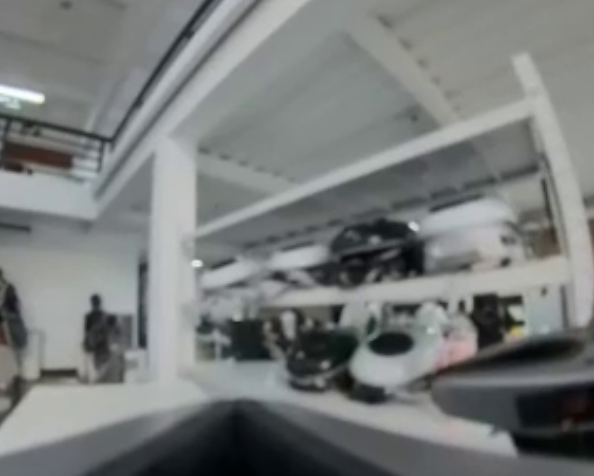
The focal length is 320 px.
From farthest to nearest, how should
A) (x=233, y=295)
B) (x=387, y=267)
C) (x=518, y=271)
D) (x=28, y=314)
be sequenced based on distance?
(x=28, y=314) → (x=233, y=295) → (x=387, y=267) → (x=518, y=271)

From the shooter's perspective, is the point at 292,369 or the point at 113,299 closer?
the point at 292,369

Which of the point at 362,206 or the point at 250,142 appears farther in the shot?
the point at 250,142

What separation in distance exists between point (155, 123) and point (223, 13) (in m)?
1.114

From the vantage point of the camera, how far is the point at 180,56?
73.55 inches

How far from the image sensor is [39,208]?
3.114 metres

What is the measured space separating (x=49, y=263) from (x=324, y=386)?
14.904 ft

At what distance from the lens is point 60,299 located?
3836 millimetres

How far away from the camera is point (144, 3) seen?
12.816ft

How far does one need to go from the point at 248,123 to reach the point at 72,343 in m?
4.137

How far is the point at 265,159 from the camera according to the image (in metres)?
3.190

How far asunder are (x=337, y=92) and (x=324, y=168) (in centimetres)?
124.6

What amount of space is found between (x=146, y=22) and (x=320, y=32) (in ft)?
14.324

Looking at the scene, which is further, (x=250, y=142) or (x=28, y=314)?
(x=28, y=314)

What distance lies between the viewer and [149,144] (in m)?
2.348

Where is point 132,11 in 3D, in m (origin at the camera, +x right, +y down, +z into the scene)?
(-2.504, -3.752, 4.061)

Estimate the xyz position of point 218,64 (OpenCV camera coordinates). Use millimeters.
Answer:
(-418, -1009, 1661)

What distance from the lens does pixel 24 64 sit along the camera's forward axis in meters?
4.301

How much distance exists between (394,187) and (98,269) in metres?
4.746

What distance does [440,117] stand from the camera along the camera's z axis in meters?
2.248

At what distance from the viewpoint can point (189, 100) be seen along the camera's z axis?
1880 millimetres

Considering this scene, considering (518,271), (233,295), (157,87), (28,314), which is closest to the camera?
(518,271)

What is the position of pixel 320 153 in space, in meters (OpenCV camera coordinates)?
(0.243, -0.837, 3.135)
